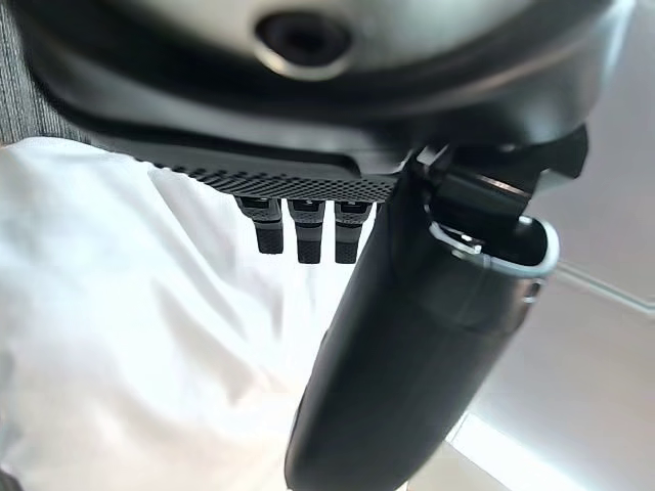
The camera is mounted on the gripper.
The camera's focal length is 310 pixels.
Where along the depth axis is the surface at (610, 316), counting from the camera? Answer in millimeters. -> 858 mm
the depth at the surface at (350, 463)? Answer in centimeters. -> 7.7 cm
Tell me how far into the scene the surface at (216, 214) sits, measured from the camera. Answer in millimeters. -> 307 mm
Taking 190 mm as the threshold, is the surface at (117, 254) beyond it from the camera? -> yes
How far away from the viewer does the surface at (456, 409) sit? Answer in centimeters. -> 6.9 cm
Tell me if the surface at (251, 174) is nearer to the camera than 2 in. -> no
